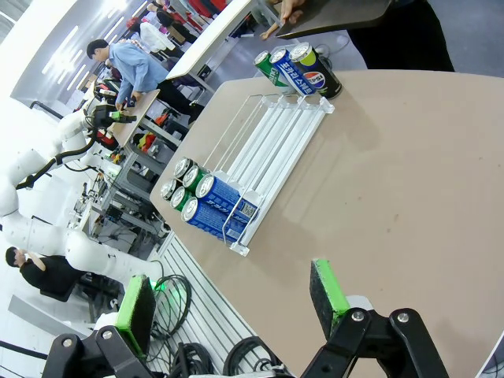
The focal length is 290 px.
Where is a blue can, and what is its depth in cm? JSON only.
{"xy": [214, 192], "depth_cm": 53.1}
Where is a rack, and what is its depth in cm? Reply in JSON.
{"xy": [270, 131], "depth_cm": 72.7}
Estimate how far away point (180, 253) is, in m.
1.050
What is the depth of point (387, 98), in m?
0.506
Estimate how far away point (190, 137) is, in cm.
112.5
